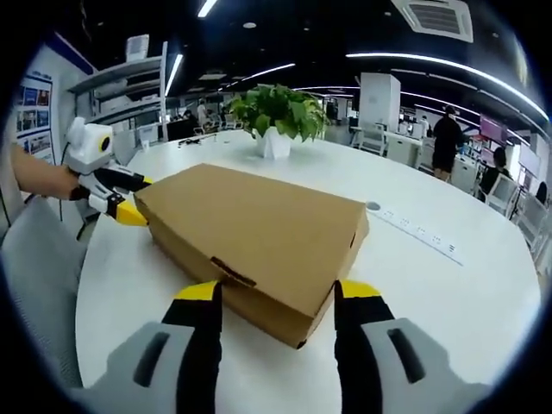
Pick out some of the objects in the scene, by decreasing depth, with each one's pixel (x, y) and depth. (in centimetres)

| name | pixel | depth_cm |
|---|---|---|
| white office chair | [373, 139] | 270.1 |
| white office chair | [424, 161] | 206.4 |
| green potted plant | [273, 116] | 57.2 |

